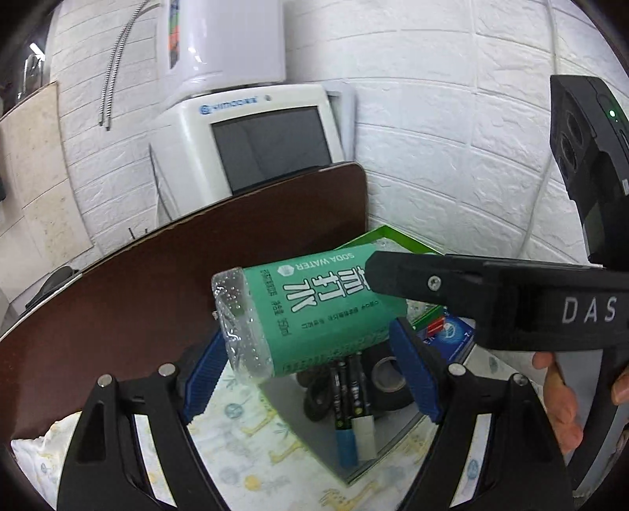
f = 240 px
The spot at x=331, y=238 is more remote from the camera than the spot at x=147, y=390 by 26.8 cm.
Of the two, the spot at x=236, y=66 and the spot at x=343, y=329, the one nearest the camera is the spot at x=343, y=329.
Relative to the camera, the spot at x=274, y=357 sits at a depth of 10.4 cm.
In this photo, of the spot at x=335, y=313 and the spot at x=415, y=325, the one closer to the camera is the spot at x=335, y=313.
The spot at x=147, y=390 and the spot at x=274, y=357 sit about 6.1 cm from each other.
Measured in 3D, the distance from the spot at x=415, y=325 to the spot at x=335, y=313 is 14.5 cm.
